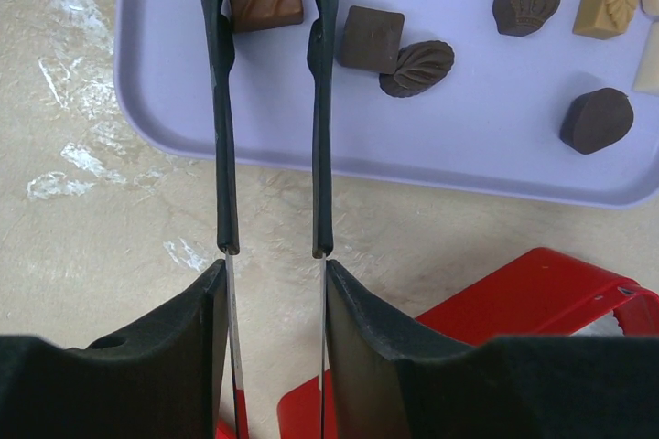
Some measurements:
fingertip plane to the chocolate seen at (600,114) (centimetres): 9.0
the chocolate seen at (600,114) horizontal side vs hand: right
